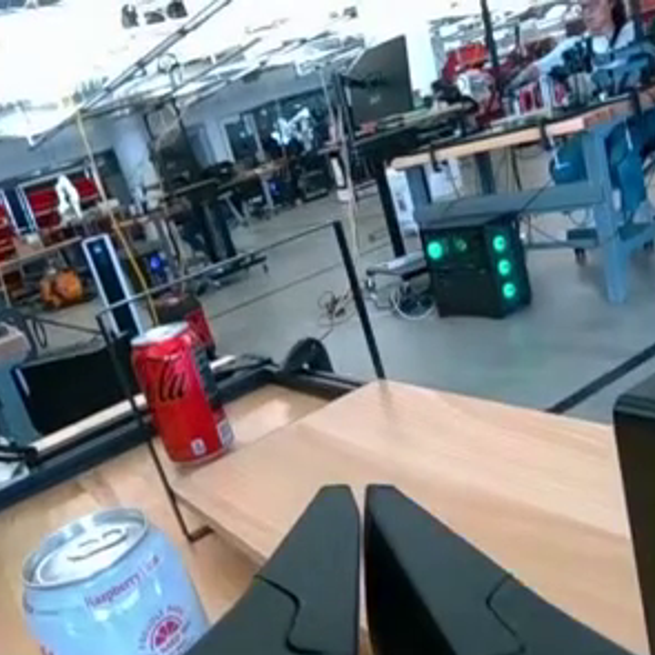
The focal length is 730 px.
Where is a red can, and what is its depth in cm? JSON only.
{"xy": [178, 387], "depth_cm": 63.3}
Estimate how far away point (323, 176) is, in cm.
492.9
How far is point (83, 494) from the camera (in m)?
0.688
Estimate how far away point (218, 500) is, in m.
0.476
